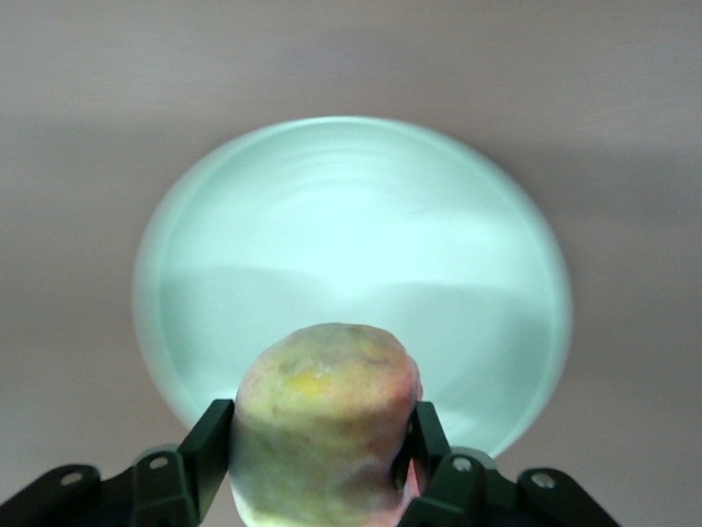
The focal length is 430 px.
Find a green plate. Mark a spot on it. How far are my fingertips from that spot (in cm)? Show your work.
Where the fingertips would meet: at (325, 419), depth ≈ 16.4 cm
Green plate: at (359, 220), depth ≈ 22.6 cm
Forward = object depth - fingertip depth = 22.6 - 16.4 = 6.2 cm
Right of the fingertips ≈ 1.4 cm
Down from the fingertips ≈ -8.4 cm
Straight-line distance = sqrt(forward^2 + right^2 + down^2) = sqrt(6.2^2 + 1.4^2 + (-8.4)^2) = 10.5 cm
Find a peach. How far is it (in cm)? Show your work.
Location: (327, 397)
Edges: (233, 425), (406, 425)
Size in pixels = 406 - 233 = 173 px
Real size ≈ 5.5 cm
Depth = focal length * real size / size in pixels = 430 * 5.5 / 173 = 13.7 cm
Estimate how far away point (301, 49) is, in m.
0.209
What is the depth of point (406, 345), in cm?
24.8
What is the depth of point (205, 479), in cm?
12.7
